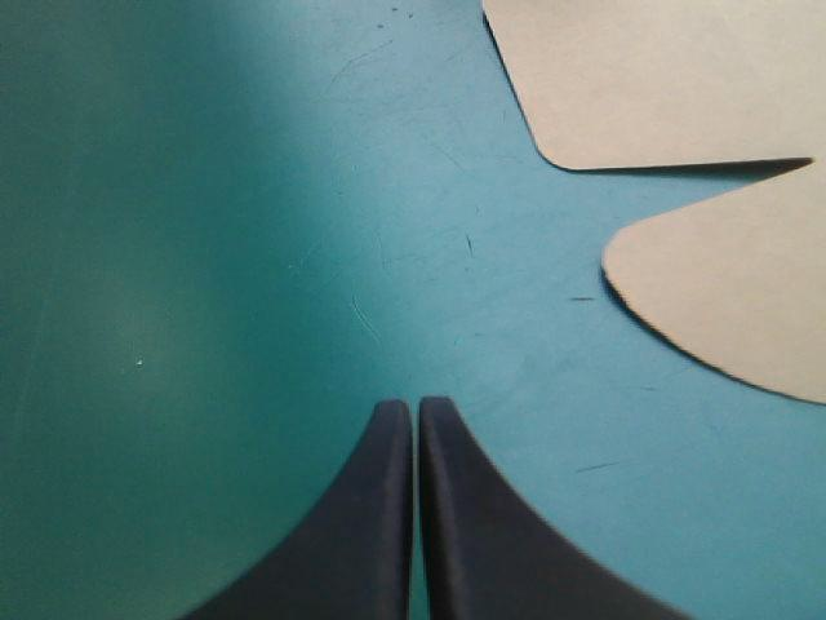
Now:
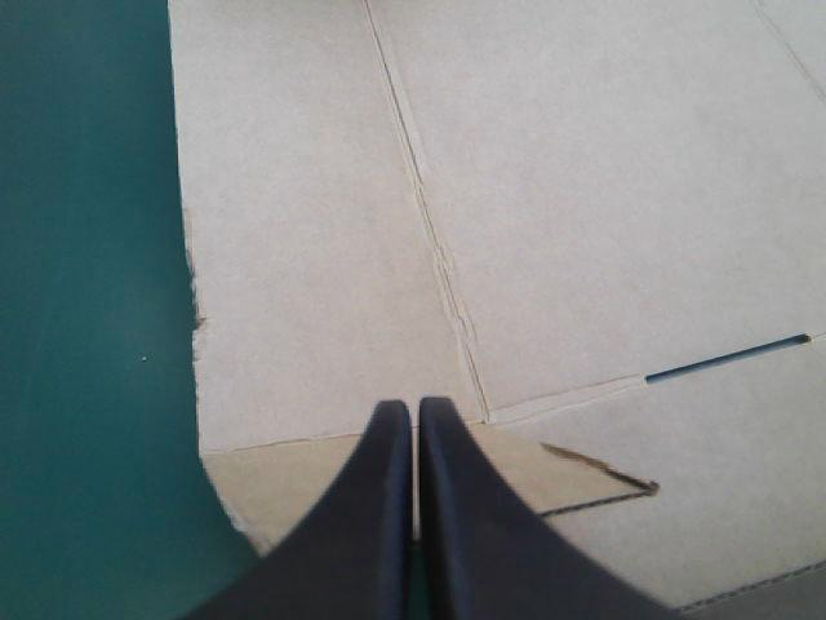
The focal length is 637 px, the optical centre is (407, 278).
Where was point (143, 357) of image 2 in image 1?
[140, 360]
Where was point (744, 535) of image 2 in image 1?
[743, 531]
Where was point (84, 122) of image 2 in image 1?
[78, 126]
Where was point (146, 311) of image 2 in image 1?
[142, 315]
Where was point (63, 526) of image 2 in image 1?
[62, 531]
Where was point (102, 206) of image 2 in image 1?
[97, 209]
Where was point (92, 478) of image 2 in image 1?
[90, 482]
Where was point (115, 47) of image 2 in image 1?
[109, 50]
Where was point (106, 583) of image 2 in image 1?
[105, 587]
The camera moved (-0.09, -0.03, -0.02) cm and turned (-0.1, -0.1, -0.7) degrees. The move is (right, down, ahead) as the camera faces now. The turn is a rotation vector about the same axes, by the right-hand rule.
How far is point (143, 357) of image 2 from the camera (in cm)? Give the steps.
In image 1: (140, 360)
Lens distortion: small
With the camera's turn undone = (140, 360) rotated by (0.1, 0.1, 0.7) degrees = (140, 356)
Parallax in x = 140 − 143 = -3 px, too small to triangulate
Depth ≈ 26.1 cm
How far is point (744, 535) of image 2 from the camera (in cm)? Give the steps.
In image 1: (743, 531)
Lens distortion: small
With the camera's turn undone = (743, 531) rotated by (0.1, 0.1, 0.7) degrees = (741, 534)
Parallax in x = 741 − 744 = -3 px, too small to triangulate
Depth ≈ 20.4 cm
